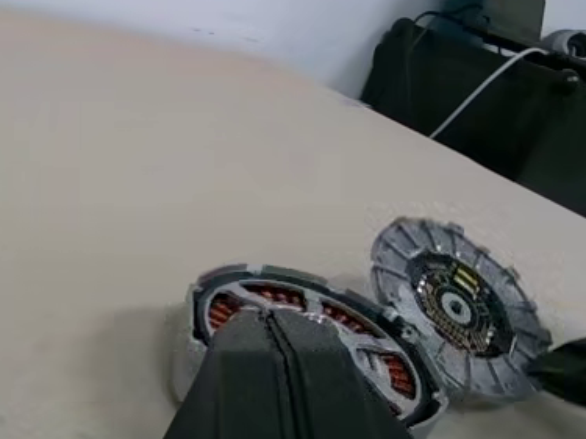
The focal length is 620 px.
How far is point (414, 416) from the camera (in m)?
0.193
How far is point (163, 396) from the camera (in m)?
0.203
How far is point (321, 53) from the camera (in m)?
0.885
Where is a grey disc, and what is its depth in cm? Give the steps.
Pixel: (469, 308)
Edges: (398, 220), (528, 394)
Span in the image = √((528 − 398)² + (394 − 220)²) = 217 px
True span ≈ 9.2 cm
Distance from the camera = focal length × true span ÷ span in the image = 620 × 9.2 ÷ 217 = 26.3 cm
